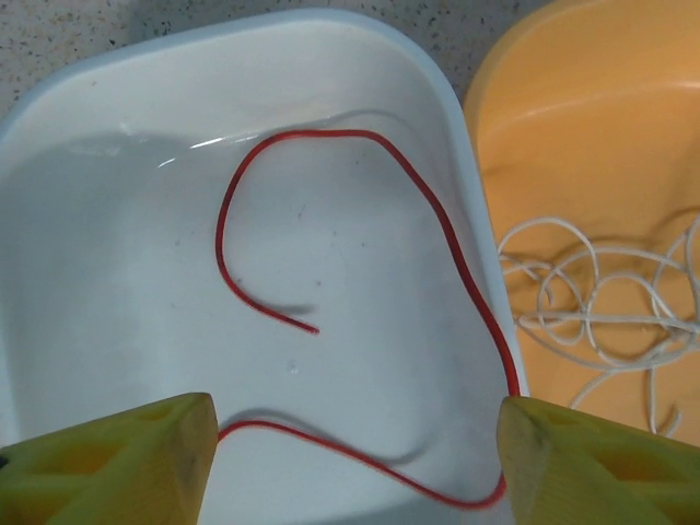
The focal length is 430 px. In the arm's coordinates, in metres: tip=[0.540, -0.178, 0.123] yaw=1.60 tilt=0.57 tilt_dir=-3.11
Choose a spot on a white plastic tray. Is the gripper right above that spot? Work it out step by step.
White plastic tray: pixel (123, 150)
Going straight down, the gripper lands at: (356, 359)
Gap right in the image ≈ -0.099 m
Gap up in the image ≈ 0.089 m
Image right, in the arm's axes = (cos(yaw), sin(yaw)) = (cos(1.60), sin(1.60)) = (-0.029, 1.000)
Image up, in the arm's axes = (-sin(yaw), cos(yaw)) = (-1.000, -0.029)
Move = gap right · image right + gap up · image up = -0.099 · (-0.029, 1.000) + 0.089 · (-1.000, -0.029) = (-0.086, -0.102) m
Goal = tip + move = (0.540, -0.178) + (-0.086, -0.102) = (0.454, -0.280) m
Length of the move = √((-0.086)² + (-0.102)²) = 0.133 m
Lined up (within 0.02 m)? 0.133 ≥ 0.02, so no
